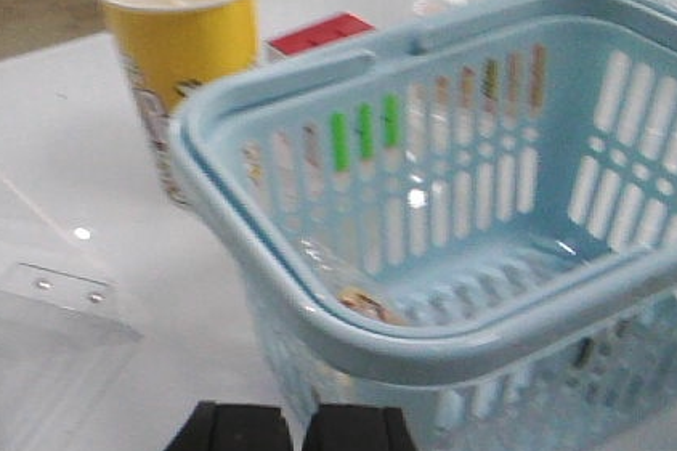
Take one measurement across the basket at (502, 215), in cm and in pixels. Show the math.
Actual size ~ 26.4 cm
Edge pixels: (440, 16), (639, 418)
Size in pixels = sqrt((639 - 440)**2 + (418 - 16)**2) = 449 px
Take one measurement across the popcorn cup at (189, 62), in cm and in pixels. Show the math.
Actual size ~ 10.0 cm
Edge pixels: (131, 84), (257, 37)
Size in pixels = sqrt((257 - 131)**2 + (84 - 37)**2) = 134 px
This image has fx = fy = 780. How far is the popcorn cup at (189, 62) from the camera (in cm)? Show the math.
Depth = focal length * actual size / size in pixels = 780 * 10.0 / 134 = 58.2 cm
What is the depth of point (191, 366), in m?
0.528
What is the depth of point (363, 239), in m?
0.526
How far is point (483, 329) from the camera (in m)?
0.290
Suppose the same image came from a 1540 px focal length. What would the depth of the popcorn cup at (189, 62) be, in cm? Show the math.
Depth = focal length * actual size / size in pixels = 1540 * 10.0 / 134 = 114.9 cm
